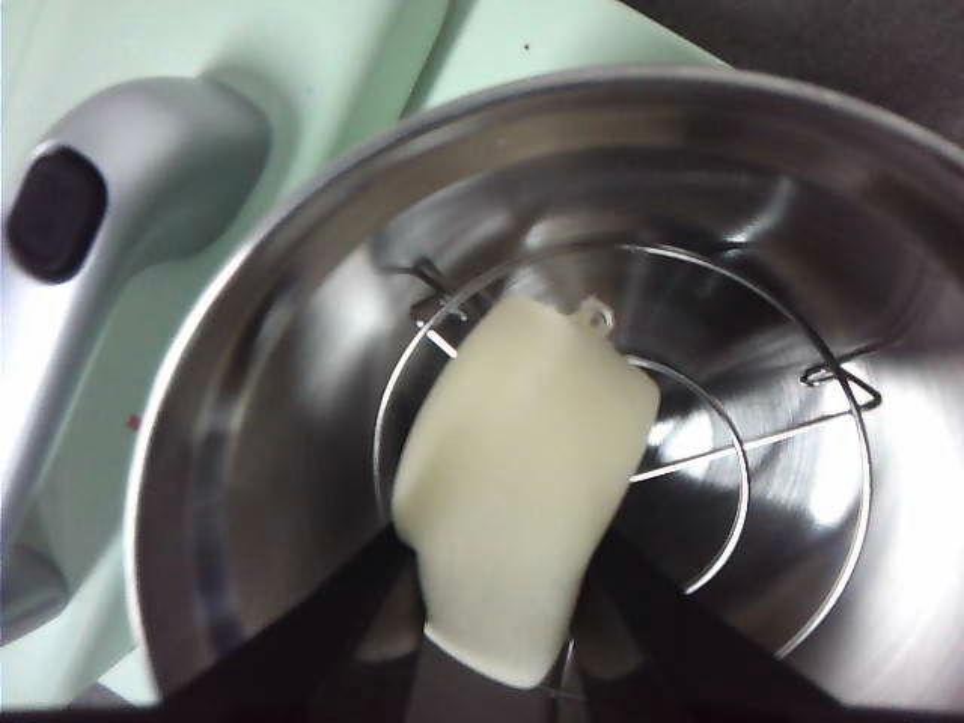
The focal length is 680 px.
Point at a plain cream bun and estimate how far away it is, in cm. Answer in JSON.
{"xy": [518, 482], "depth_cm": 10.5}
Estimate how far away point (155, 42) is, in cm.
13.2
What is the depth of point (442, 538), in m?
0.105
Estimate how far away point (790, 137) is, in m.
0.113
